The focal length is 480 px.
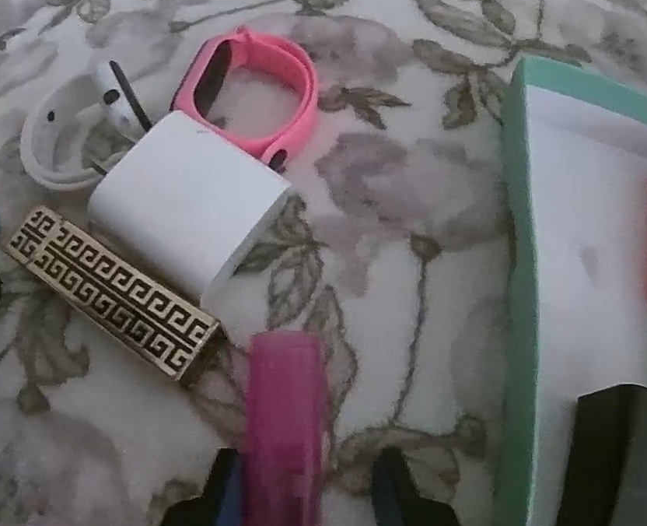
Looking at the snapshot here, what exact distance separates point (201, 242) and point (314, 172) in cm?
5.6

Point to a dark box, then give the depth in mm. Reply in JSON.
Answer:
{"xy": [638, 490], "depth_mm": 86}

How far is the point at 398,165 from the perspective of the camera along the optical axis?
0.533ft

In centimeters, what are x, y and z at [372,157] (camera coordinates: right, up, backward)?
(1.7, 3.7, -16.4)

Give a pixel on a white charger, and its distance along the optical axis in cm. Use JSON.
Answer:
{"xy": [191, 206], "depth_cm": 12.1}

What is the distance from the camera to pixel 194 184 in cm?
12.3

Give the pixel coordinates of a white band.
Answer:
[63, 132]

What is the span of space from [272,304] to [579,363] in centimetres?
9.6

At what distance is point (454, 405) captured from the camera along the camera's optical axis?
12.7 cm

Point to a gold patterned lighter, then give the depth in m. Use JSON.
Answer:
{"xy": [117, 292], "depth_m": 0.124}

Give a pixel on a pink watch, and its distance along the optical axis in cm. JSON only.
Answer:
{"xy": [257, 101], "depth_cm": 17.5}

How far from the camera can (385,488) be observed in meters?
0.101

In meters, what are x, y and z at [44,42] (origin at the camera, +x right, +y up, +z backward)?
(-0.143, 0.123, -0.203)

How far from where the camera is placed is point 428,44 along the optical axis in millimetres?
192

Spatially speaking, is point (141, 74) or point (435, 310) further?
point (141, 74)

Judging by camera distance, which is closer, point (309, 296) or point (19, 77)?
point (309, 296)

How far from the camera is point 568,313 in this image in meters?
0.136

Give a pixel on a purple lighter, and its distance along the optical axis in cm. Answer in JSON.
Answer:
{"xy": [285, 482], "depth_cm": 10.3}

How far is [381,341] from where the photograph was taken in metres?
0.135

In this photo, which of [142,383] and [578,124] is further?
[578,124]

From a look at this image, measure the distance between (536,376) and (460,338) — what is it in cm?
3.7

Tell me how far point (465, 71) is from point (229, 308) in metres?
0.137

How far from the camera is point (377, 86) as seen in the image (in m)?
0.180
